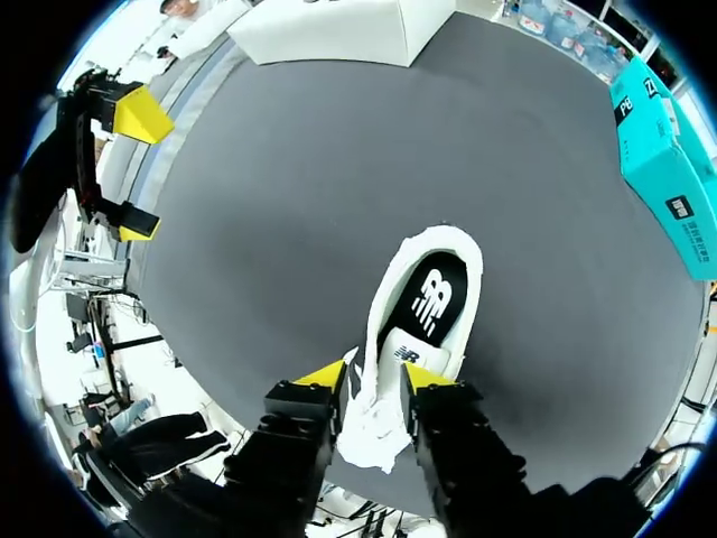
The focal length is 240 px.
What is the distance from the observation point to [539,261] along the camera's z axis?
23.3 centimetres

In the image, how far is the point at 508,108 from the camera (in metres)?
0.235

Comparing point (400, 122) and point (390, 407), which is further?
point (400, 122)

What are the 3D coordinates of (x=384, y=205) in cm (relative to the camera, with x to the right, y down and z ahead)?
(1.1, -8.3, 26.9)

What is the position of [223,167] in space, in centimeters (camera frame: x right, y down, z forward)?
(-27.3, -19.4, 32.5)

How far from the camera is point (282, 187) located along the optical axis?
11.68 inches

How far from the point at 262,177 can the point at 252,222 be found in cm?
7.1

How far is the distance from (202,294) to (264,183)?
220mm

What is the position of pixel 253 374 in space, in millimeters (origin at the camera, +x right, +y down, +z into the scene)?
(-187, 152, 305)

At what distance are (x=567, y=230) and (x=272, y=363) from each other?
0.439 meters

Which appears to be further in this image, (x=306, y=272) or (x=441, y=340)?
(x=306, y=272)

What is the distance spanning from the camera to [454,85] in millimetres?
250

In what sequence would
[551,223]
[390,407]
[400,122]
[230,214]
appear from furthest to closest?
[230,214]
[400,122]
[551,223]
[390,407]

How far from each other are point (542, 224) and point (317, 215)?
0.932 ft

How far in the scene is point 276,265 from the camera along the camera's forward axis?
29.6 centimetres

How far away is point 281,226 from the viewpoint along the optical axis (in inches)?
11.63

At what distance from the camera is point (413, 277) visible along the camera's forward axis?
0.218m

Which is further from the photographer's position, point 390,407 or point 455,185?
point 455,185

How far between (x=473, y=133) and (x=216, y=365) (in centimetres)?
53.7

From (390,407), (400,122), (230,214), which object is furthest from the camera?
(230,214)

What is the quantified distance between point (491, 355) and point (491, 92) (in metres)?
0.370

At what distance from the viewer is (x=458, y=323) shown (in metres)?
0.187

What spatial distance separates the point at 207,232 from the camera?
32.8 centimetres
